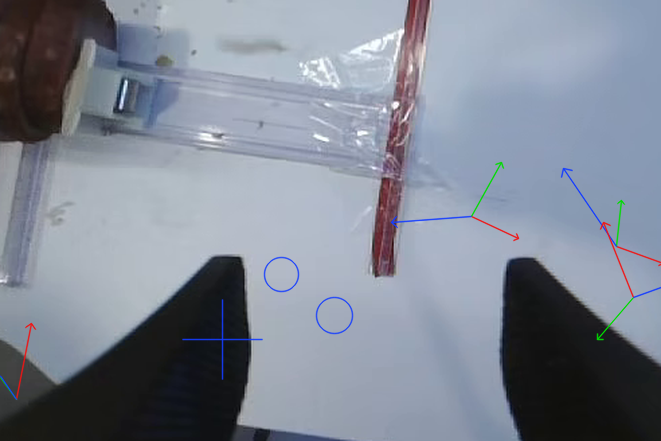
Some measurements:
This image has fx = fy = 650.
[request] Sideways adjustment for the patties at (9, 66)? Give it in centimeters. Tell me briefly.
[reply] 13.6cm left to line up with the patties at (9, 66).
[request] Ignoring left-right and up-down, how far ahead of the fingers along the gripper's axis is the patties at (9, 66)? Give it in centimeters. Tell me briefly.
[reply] 14.2cm more.
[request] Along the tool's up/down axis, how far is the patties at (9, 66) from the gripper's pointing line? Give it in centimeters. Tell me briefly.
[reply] Nudge it 0.4cm up.
